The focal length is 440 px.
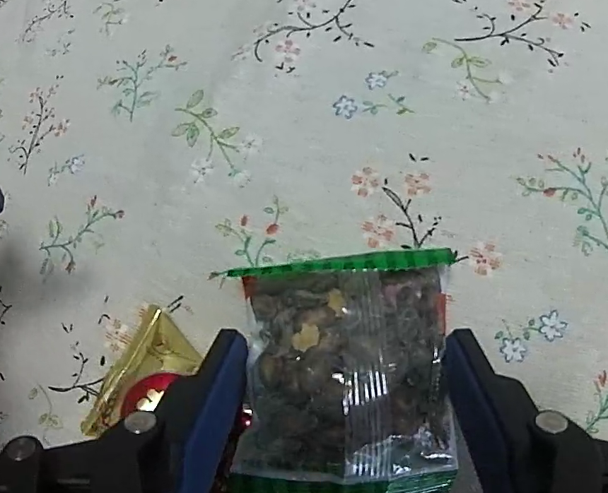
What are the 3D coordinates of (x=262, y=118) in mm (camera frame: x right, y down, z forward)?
(-16, -47, 156)

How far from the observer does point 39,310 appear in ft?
0.51

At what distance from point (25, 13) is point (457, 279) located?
0.33m

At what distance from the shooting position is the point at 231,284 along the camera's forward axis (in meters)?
0.14

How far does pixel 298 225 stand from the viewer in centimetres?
14.1

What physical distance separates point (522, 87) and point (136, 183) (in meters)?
0.15

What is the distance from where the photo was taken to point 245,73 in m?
0.16

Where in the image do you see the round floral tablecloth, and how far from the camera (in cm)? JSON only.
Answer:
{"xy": [416, 78], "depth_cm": 14.7}

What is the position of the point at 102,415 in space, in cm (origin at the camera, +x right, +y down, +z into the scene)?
(-7.0, 5.8, 12.9)

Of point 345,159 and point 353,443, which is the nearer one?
point 353,443

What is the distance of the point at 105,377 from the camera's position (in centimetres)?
13.9

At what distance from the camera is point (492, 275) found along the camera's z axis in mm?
122

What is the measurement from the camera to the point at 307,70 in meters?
0.16

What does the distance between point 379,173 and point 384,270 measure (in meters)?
0.04

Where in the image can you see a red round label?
[147,387]

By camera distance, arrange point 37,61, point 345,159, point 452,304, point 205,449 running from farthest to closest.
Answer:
point 37,61 > point 345,159 > point 452,304 > point 205,449

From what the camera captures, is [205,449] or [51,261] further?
[51,261]

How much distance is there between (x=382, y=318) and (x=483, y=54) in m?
0.11

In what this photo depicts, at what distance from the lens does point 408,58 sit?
0.492 ft
